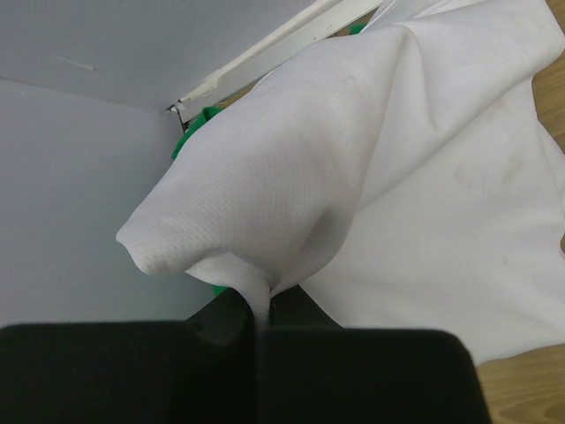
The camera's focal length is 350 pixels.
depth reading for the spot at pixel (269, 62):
31.3 cm.
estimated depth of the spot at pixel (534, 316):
19.6 cm.
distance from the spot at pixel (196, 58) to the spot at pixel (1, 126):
16.4 cm.
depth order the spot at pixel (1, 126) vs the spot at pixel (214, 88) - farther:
The spot at pixel (214, 88).
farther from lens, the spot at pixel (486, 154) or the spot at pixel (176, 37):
The spot at pixel (176, 37).
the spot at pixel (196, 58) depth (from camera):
31.6 cm.
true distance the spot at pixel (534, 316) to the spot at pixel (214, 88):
32.3 cm.
